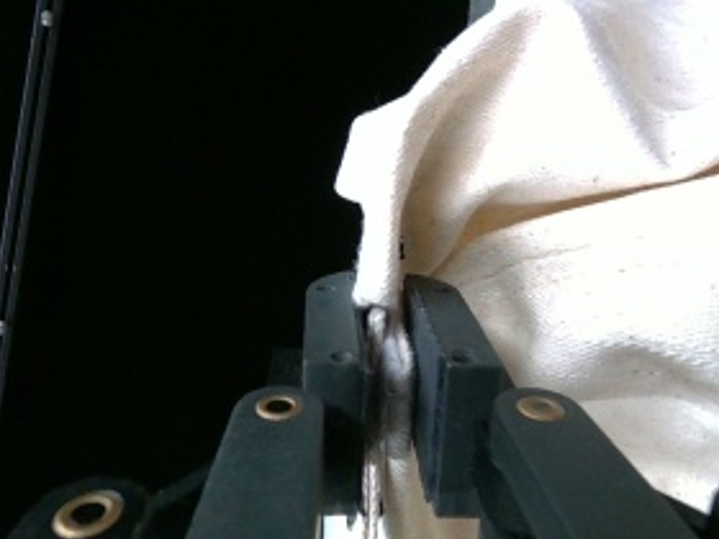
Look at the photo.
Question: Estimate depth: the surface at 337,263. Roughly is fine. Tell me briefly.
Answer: Close to 1.37 metres.

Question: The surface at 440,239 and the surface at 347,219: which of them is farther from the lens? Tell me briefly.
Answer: The surface at 347,219, by depth.

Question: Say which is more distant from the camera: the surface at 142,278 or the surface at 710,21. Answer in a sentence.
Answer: I think the surface at 142,278.

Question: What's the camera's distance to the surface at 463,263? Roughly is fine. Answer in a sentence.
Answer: The camera is 0.14 metres from the surface at 463,263.

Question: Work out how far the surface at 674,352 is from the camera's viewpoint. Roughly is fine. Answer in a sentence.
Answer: It's roughly 0.12 metres from the lens.

